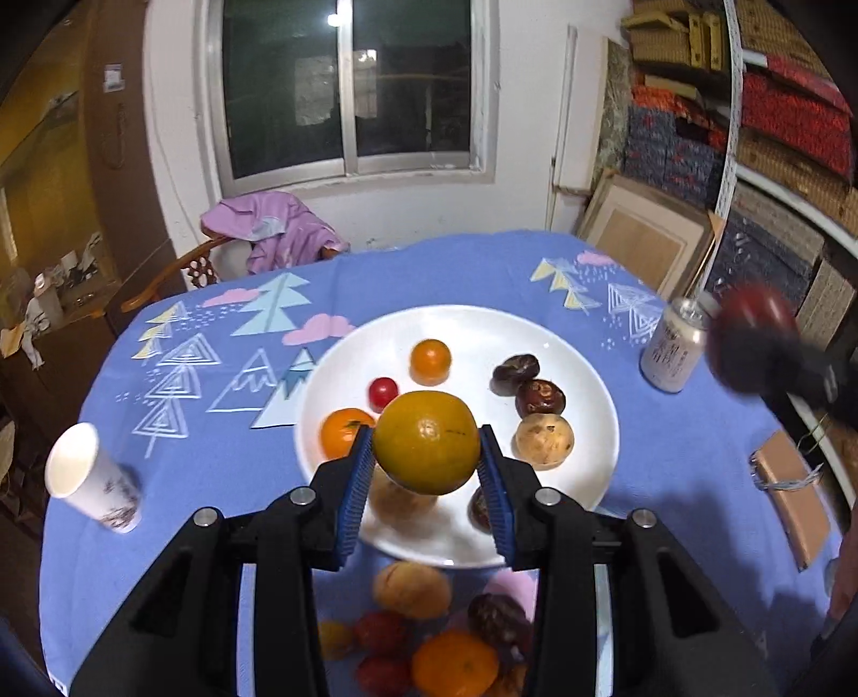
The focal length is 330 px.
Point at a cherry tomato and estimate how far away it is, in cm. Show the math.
Pixel: (383, 391)
Edges: (369, 404), (393, 380)
Size in the image = √((393 − 369)² + (404 − 380)²) = 34 px
True size ≈ 2.8 cm
Distance = focal length × true size ÷ size in the image = 330 × 2.8 ÷ 34 = 27.2 cm
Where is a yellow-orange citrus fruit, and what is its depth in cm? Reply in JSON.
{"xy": [427, 442], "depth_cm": 9.7}
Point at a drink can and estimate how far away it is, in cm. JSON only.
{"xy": [675, 346], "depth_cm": 26.4}
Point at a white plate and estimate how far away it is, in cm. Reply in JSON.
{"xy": [590, 397], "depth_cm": 26.5}
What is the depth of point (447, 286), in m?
0.44
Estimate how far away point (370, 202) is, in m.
1.21
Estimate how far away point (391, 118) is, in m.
1.09
